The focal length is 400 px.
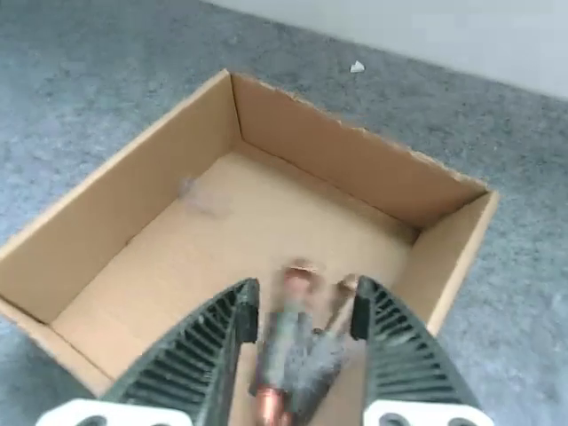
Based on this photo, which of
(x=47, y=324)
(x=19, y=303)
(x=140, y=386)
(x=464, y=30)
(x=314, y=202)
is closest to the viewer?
(x=140, y=386)

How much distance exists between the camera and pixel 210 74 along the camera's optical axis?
297 mm

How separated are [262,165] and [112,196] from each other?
9.0 centimetres

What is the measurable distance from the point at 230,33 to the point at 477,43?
188 millimetres

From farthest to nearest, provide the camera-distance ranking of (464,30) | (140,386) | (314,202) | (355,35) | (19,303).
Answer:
1. (355,35)
2. (464,30)
3. (314,202)
4. (19,303)
5. (140,386)

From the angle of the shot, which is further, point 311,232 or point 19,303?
point 311,232

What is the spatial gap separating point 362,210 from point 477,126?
10.9cm

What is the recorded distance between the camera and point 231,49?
31.4 centimetres

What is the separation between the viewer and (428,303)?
0.149m

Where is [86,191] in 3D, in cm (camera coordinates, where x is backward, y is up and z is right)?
(-16.9, 0.9, -8.7)

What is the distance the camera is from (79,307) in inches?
7.56

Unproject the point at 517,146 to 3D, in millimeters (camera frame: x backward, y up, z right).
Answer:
(-259, 43, 144)

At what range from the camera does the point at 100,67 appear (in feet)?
0.983

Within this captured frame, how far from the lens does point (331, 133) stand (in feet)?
0.685

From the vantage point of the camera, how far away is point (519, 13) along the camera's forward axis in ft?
0.845

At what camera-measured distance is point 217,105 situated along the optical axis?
0.223 meters

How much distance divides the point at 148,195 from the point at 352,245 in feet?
0.362

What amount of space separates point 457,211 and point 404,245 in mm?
35

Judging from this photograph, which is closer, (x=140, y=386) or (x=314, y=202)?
(x=140, y=386)

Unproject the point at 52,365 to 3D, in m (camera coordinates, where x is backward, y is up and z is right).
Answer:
(-0.180, -0.068, -0.109)

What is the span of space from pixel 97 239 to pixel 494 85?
0.280 metres

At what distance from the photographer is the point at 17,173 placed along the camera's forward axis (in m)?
0.242
